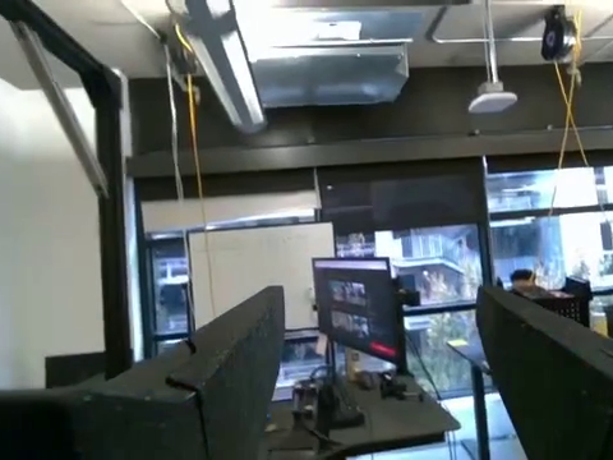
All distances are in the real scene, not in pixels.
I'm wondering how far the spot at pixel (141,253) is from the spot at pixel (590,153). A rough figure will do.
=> 427 cm
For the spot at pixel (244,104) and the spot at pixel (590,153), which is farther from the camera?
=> The spot at pixel (590,153)
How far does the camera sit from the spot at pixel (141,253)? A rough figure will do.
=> 375 cm
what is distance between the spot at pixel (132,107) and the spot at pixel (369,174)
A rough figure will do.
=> 214 cm
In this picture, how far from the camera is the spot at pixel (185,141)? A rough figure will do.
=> 368 cm
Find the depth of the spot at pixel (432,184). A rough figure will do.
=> 372 cm
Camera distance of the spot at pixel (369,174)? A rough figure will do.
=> 374 cm
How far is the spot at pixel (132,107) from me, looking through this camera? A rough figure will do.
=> 369 cm
